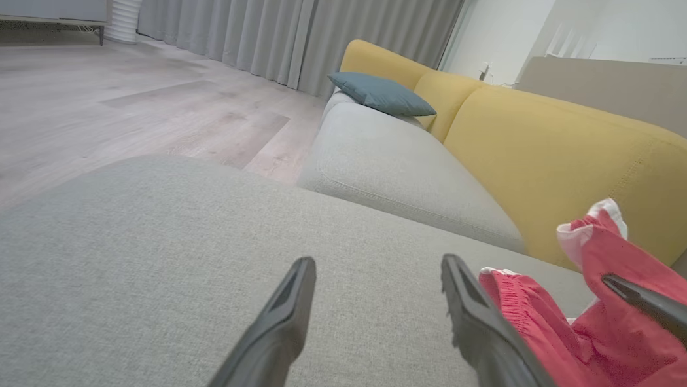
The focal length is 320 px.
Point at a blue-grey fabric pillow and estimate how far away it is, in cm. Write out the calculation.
Position in the image: (380, 93)
Edge pixels: (329, 75), (436, 113)
Apparent span = √((436 - 329)² + (113 - 75)²) = 114 px
Physical span ≈ 64.9 cm
Distance from the camera = focal length × physical span / apparent span = 320 × 64.9 / 114 = 182.2 cm
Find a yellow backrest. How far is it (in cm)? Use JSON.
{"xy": [555, 154], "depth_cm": 84.6}
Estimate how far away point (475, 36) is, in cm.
259.4
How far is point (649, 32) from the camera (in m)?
1.339
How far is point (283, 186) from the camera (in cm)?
47.4
